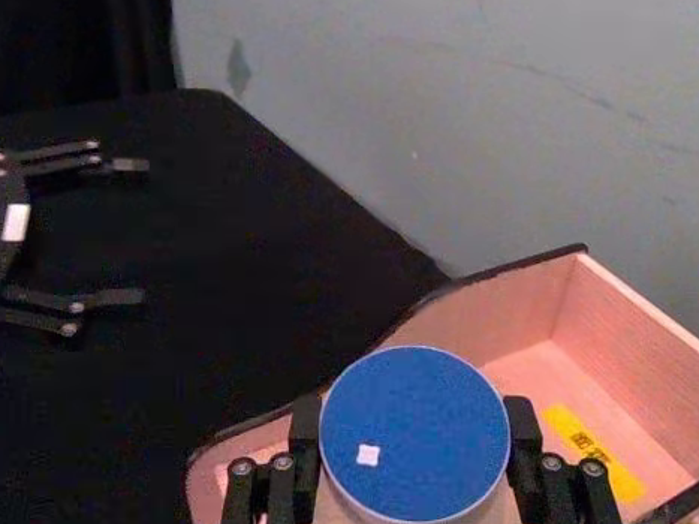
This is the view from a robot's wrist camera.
* **nearer to lens (the point at (x=383, y=401) / the point at (x=479, y=60)):** point at (x=383, y=401)
* **the watermelon frost near (x=416, y=431) range from camera (centimetres):** 14.4
* **the point at (x=90, y=511) distance to camera (centimetres):** 31.0
* **more distant of the point at (x=590, y=466) / the point at (x=621, y=169):** point at (x=621, y=169)
* **the point at (x=577, y=68) distance to camera (centimetres):** 31.4
